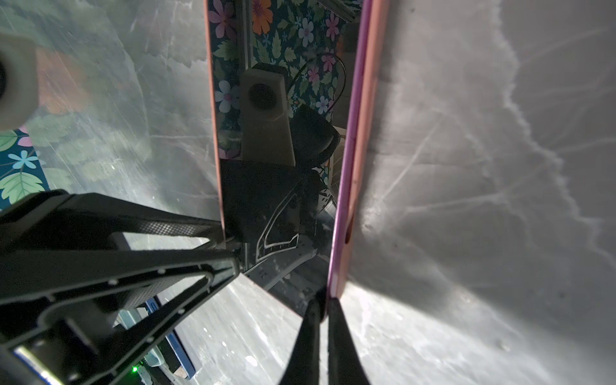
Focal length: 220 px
Input: Estimate the distance from the camera to the phone case @ (363, 133). Use a full sentence.
Output: From where the picture was taken, the phone case @ (363, 133) is about 3.0 inches away.
Input: Does the spot at (243, 214) or the spot at (221, 334) sit farther from the camera? Use a full sentence.
Output: Depth comparison of the spot at (243, 214) and the spot at (221, 334): the farther is the spot at (221, 334).
Input: What is the true 3D distance from the spot at (184, 56) to the phone case @ (363, 133)? Use a full sentence.
Output: The distance of the spot at (184, 56) from the phone case @ (363, 133) is about 4.3 inches.
Input: Can you estimate how far the spot at (503, 339) is from the spot at (358, 267)? Use a full sentence.
Output: The spot at (358, 267) and the spot at (503, 339) sit about 2.2 inches from each other.
Input: Does the camera see the spot at (184, 56) at a greater distance than the spot at (538, 362)?
Output: Yes.
Input: What is the distance between the camera and the spot at (286, 177)? Use a full sentence.
Output: The camera sees the spot at (286, 177) at a depth of 3.8 inches.
Input: Find the distance between the spot at (358, 267) and the camera. Use a full sentence.
Output: The range from the camera to the spot at (358, 267) is 3.9 inches.
Input: The spot at (503, 339) — depth? Use a full sentence.
Output: In this image, the depth of the spot at (503, 339) is roughly 3.0 inches.
